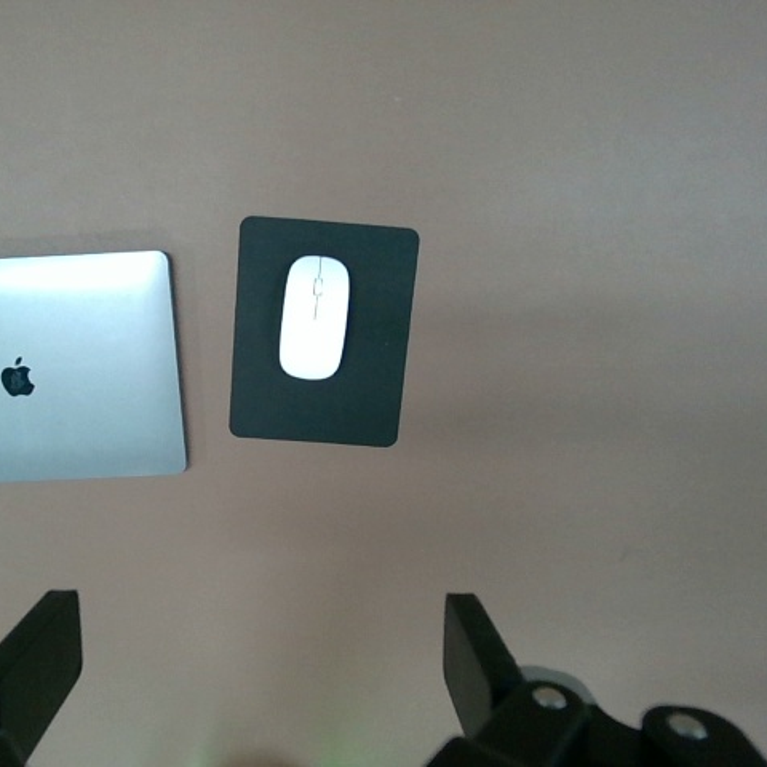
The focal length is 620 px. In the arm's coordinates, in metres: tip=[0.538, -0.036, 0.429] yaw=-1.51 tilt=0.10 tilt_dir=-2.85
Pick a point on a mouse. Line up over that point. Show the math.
Mouse: at (315, 310)
Going straight down, the gripper lands at: (279, 372)
Error right in the picture ≈ 0.034 m
Error up in the picture ≈ 0.059 m
Picture right, in the arm's axes = (cos(yaw), sin(yaw)) = (cos(-1.51), sin(-1.51)) = (0.061, -0.998)
Picture up, in the arm's axes = (-sin(yaw), cos(yaw)) = (0.998, 0.061)
Move = error right × picture right + error up × picture up = 0.034 × (0.061, -0.998) + 0.059 × (0.998, 0.061) = (0.061, -0.030) m
Goal = tip + move = (0.538, -0.036) + (0.061, -0.030) = (0.599, -0.066) m
Distance to move = √(0.061² + (-0.030)²) = 0.068 m
Already lined up (within 0.02 m)? 0.068 ≥ 0.02, so no
